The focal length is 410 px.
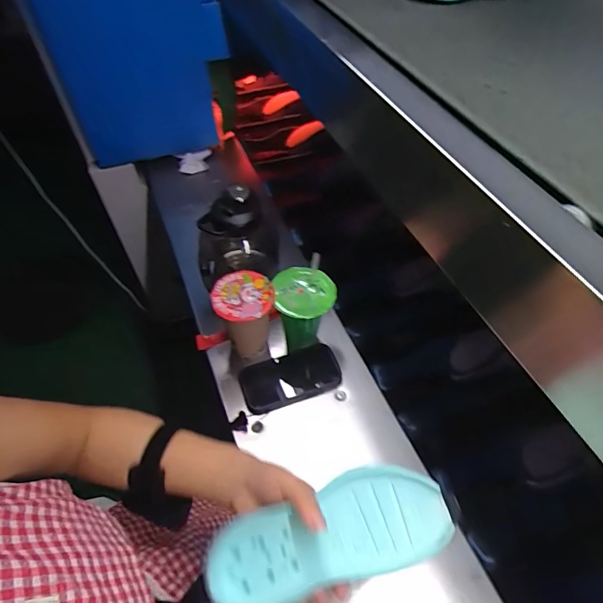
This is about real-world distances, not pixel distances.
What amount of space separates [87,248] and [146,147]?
1.386 ft

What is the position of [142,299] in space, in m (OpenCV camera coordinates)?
(-0.577, -0.009, 1.504)

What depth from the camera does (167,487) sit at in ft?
1.346

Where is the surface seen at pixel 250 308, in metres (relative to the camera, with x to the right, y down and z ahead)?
(-0.073, 0.010, 0.591)

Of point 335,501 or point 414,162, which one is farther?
point 414,162

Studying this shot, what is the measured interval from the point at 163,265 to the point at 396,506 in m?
1.178

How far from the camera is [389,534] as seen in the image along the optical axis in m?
0.357

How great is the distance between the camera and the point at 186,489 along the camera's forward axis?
40.8 centimetres

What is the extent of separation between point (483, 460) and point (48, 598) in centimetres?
60.2

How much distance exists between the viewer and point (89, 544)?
299 mm

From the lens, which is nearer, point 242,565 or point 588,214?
point 588,214

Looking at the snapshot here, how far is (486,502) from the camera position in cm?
61.6

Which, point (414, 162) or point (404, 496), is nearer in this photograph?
point (404, 496)

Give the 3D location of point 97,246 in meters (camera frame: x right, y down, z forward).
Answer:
(-0.682, -0.183, 1.390)

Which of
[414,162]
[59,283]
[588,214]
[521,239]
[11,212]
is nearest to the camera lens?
[588,214]

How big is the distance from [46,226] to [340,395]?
1.225 m

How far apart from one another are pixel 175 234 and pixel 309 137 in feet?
1.788

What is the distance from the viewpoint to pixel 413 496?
1.191 ft

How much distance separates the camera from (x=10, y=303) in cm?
160.3

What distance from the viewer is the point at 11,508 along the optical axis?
264 mm

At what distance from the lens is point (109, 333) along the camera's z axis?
4.235 feet

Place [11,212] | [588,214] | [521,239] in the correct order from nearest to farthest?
[588,214] < [521,239] < [11,212]

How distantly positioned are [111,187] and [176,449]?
87.3cm
